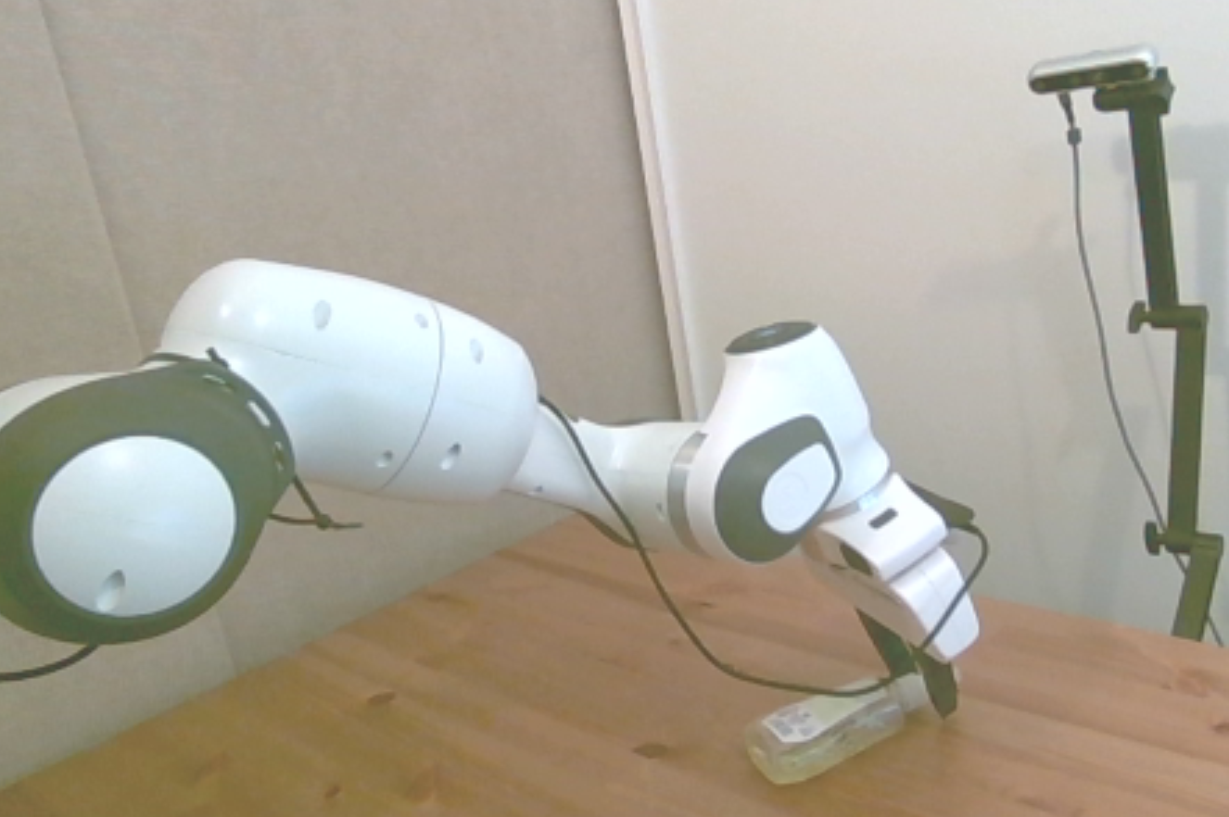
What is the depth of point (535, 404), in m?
0.59
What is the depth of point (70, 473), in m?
0.40
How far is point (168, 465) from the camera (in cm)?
41.4
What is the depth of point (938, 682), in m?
0.85
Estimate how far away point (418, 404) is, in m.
0.53
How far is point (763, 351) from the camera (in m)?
0.74
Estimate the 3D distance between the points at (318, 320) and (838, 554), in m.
0.41
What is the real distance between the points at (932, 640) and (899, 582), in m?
0.05
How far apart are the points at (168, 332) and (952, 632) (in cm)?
52.5
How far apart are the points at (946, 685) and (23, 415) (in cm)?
65.6
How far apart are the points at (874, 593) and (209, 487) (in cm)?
51.6
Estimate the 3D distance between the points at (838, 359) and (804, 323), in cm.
3.4
